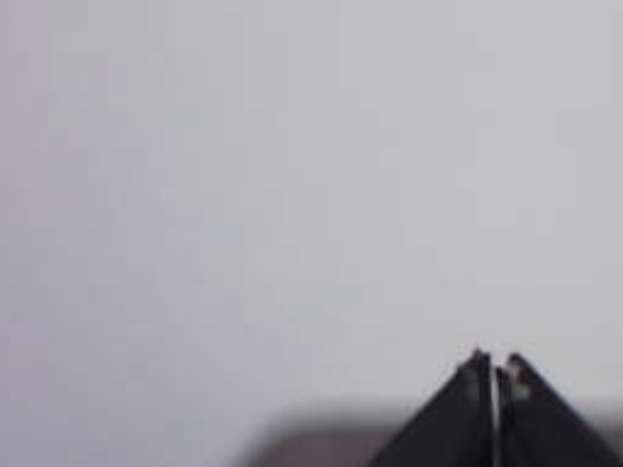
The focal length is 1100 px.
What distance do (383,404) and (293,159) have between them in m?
0.201

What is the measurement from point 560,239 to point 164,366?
1.052ft

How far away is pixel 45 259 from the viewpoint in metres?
0.873

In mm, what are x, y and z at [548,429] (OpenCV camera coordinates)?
(23, 19, 108)

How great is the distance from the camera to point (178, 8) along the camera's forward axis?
2.568ft

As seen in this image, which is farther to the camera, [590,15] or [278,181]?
[278,181]

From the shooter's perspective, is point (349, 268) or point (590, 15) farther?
point (349, 268)

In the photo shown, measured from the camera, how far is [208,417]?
887 mm

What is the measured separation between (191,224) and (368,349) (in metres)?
0.159

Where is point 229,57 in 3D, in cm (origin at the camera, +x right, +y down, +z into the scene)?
(-5.6, -12.3, 78.5)

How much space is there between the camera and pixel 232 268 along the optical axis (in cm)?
83.9

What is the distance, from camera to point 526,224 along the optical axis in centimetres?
76.9

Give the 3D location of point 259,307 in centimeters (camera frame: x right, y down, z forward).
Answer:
(-3.8, 5.5, 84.4)

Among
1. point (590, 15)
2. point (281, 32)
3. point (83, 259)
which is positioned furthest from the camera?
point (83, 259)

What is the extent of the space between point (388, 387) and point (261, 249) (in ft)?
0.463

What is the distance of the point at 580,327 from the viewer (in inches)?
30.88

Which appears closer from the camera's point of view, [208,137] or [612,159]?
[612,159]

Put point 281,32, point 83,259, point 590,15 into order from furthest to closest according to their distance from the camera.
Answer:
1. point 83,259
2. point 281,32
3. point 590,15

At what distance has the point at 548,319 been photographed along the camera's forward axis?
0.789 m

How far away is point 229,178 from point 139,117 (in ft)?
0.250

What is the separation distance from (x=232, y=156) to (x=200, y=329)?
0.140 meters

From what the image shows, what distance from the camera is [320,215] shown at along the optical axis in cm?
80.7

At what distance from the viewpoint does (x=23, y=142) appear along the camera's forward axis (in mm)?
846
